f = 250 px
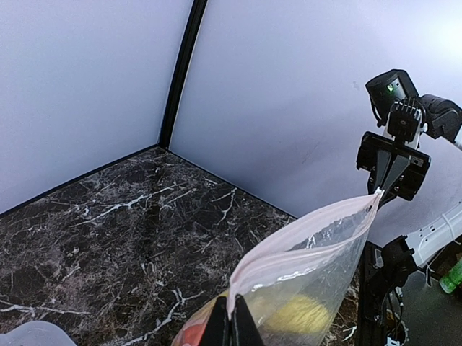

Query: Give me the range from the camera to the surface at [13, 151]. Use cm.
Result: 36.1
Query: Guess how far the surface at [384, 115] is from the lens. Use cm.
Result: 31.2
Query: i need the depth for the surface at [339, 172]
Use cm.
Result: 64.8
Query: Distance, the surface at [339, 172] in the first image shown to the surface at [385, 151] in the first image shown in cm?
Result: 40.2
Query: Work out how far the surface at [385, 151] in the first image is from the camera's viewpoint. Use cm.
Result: 26.6
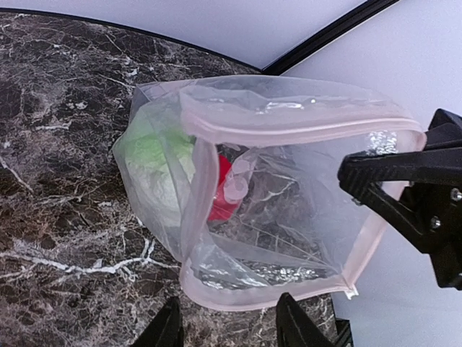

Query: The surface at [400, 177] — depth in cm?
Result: 9.8
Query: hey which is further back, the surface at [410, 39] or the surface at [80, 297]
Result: surface at [410, 39]
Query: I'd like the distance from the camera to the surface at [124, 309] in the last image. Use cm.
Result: 23.0
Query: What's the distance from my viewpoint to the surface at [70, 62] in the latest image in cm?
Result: 27.5
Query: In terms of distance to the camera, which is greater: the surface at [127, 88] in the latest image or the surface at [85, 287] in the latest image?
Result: surface at [127, 88] in the latest image
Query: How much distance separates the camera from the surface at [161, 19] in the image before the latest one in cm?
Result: 56.2
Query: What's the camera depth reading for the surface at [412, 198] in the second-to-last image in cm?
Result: 26.9
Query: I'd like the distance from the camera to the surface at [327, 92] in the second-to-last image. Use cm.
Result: 58.9
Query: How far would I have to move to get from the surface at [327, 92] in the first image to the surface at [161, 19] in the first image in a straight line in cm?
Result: 48.6
